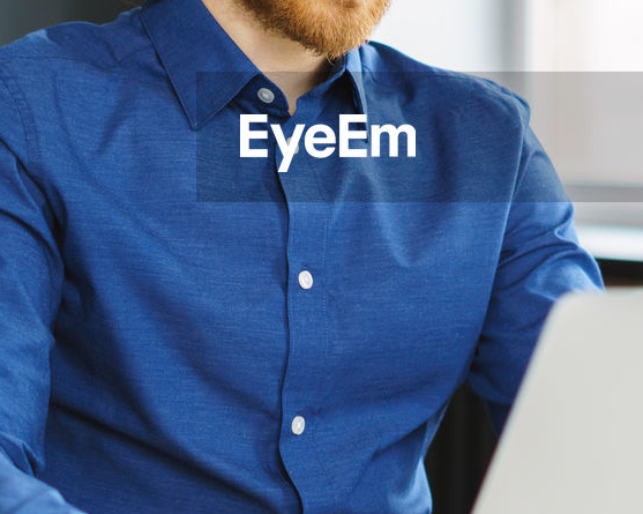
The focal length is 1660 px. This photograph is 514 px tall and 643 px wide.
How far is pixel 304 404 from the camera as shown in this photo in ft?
4.28

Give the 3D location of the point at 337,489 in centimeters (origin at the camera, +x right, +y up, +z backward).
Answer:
(1, -18, -131)

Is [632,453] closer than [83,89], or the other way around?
[632,453]

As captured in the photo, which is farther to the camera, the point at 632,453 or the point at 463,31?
the point at 463,31

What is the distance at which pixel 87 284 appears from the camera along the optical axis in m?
1.29

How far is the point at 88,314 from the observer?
4.27 feet

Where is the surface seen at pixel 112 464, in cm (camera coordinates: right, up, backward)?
(-16, -16, -131)

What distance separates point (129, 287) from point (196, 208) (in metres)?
0.08

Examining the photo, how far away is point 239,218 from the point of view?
1.32 meters

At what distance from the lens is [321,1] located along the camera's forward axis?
53.4 inches

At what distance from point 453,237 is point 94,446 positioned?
0.34 meters

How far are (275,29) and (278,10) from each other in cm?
2

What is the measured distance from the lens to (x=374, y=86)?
1.48 m

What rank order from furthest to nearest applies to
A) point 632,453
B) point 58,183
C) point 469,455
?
point 469,455
point 58,183
point 632,453

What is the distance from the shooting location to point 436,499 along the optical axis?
122 inches

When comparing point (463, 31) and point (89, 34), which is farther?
point (463, 31)

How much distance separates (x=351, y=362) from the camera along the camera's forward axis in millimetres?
1325

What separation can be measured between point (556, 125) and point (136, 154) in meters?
2.29

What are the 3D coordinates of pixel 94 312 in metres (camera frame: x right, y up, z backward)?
(-0.17, -0.04, -1.29)

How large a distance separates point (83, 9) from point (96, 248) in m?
3.06

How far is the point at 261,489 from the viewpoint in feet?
4.23

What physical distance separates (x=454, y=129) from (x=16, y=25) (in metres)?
2.91

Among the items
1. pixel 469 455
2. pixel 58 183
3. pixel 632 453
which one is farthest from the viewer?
pixel 469 455
